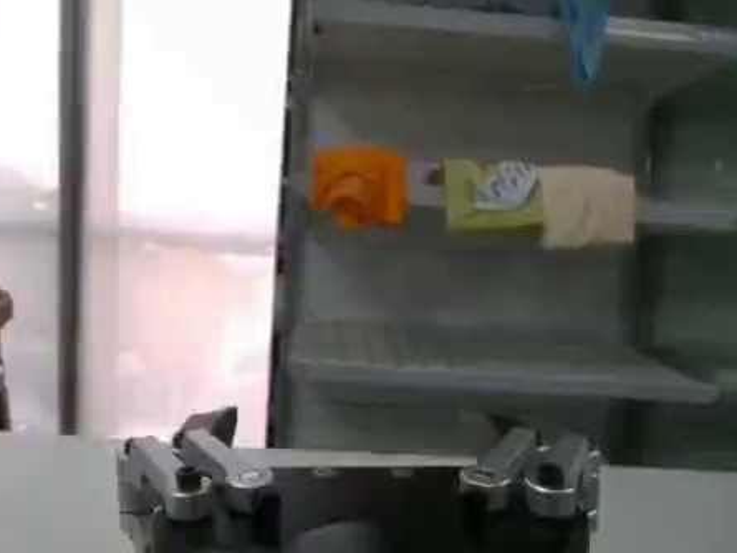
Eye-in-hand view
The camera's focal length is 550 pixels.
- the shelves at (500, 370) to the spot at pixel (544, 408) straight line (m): 0.45
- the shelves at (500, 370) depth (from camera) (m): 1.15
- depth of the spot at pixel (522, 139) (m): 1.50
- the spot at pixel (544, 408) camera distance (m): 1.52
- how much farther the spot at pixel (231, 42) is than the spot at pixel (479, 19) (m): 0.47
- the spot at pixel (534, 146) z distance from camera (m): 1.50
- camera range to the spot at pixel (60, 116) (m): 1.58
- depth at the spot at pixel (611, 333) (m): 1.54
